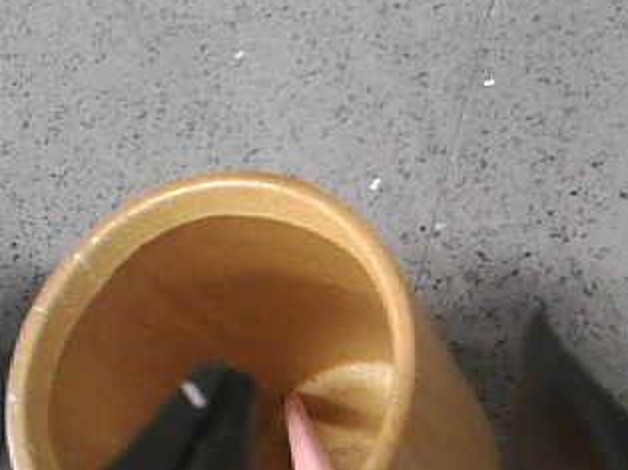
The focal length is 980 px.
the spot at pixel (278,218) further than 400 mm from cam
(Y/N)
N
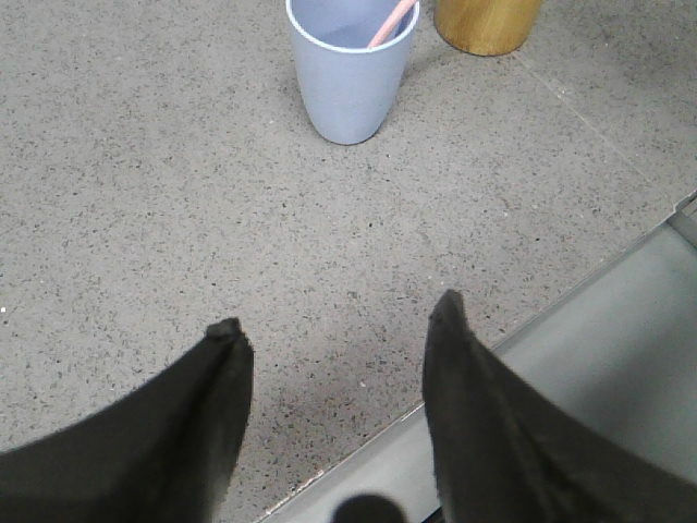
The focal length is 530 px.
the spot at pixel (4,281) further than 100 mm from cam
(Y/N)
Y
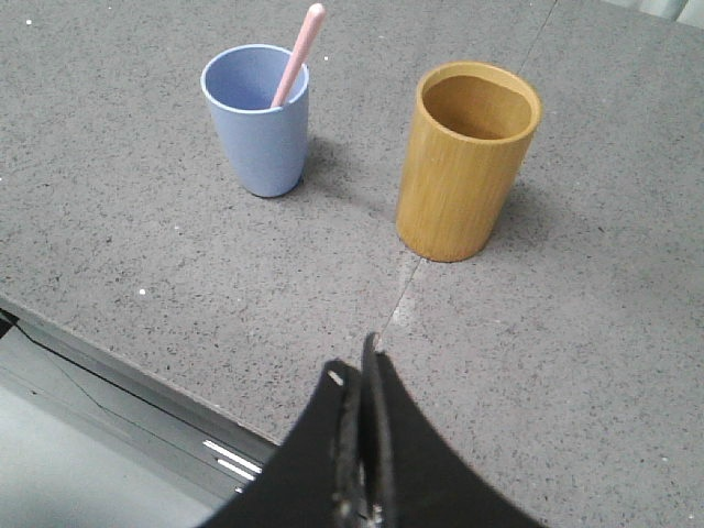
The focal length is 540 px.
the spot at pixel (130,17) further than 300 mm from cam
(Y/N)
Y
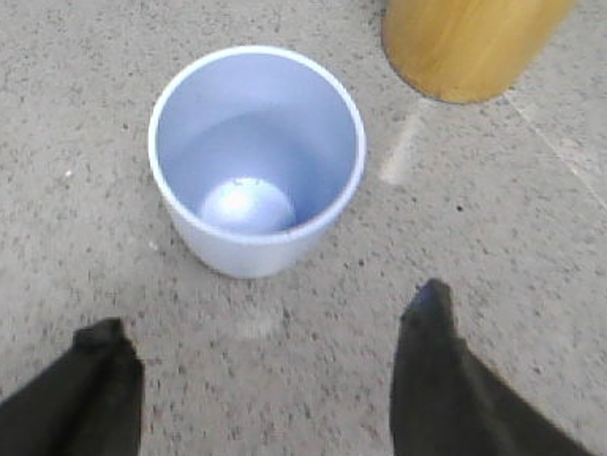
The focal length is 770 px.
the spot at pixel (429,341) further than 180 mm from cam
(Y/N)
N
